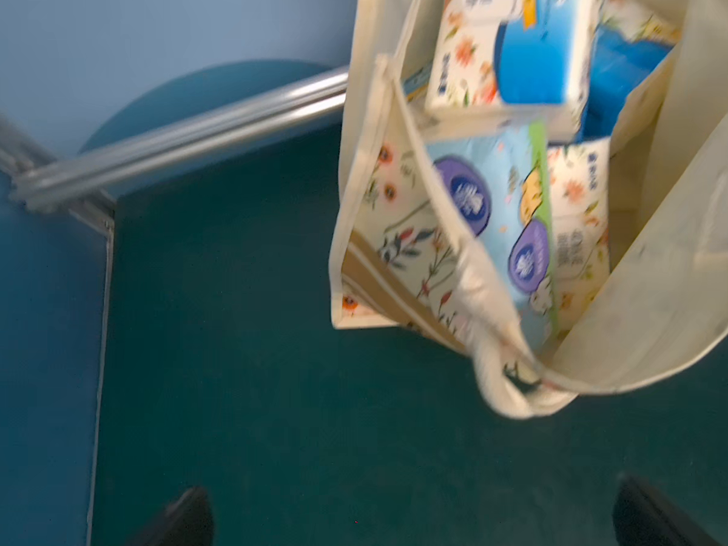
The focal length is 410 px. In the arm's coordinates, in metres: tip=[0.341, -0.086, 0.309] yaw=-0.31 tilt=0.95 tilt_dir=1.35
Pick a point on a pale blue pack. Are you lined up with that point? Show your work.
Pale blue pack: at (490, 217)
Going straight down, the gripper lands at: (453, 471)
Gap right in the image: about 0.032 m
Gap up in the image: about 0.107 m
Image right, in the arm's axes = (cos(yaw), sin(yaw)) = (cos(-0.31), sin(-0.31)) = (0.952, -0.305)
Image up, in the arm's axes = (-sin(yaw), cos(yaw)) = (0.305, 0.952)
Move = gap right * image right + gap up * image up = 0.032 * (0.952, -0.305) + 0.107 * (0.305, 0.952) = (0.063, 0.092) m
Goal = tip + move = (0.341, -0.086) + (0.063, 0.092) = (0.404, 0.006) m
Length of the move = sqrt(0.063^2 + 0.092^2) = 0.112 m
Lined up (within 0.02 m)? 0.112 >= 0.02, so no
